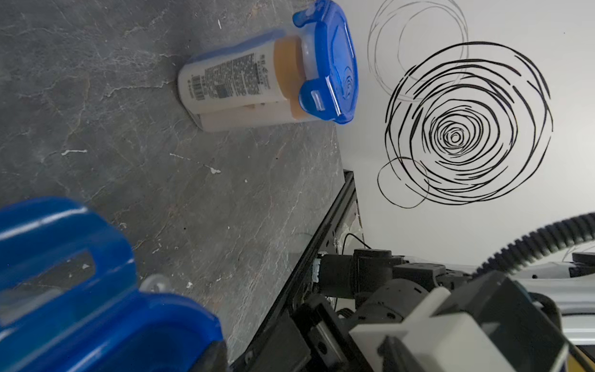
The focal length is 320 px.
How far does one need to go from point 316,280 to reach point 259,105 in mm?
328

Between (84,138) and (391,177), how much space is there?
0.644m

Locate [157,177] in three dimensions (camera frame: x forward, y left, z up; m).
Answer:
(0.265, 0.114, 0.007)

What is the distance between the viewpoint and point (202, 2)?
0.318m

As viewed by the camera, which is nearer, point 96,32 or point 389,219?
point 96,32

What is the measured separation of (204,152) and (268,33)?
12.5 centimetres

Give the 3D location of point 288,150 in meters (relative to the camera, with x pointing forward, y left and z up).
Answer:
(0.477, 0.014, 0.050)

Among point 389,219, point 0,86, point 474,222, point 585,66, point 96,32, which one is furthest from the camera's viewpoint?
point 389,219

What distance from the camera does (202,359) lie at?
8.4 cm

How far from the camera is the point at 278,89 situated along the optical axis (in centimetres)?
24.4

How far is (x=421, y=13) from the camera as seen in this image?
0.597 metres

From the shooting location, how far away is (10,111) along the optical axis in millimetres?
176

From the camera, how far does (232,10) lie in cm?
36.4

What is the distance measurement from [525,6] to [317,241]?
0.529 metres

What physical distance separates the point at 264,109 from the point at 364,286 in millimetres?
302

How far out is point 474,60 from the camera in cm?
59.7

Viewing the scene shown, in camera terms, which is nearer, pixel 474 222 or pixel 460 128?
pixel 460 128

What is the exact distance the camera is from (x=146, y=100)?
0.838 ft

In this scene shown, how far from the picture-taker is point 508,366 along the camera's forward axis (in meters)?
0.098

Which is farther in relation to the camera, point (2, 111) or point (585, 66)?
point (585, 66)

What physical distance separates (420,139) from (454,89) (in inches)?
4.57

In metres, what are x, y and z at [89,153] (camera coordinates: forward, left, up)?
(0.214, 0.138, 0.020)

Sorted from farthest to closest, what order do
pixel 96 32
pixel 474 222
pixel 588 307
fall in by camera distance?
pixel 474 222
pixel 588 307
pixel 96 32
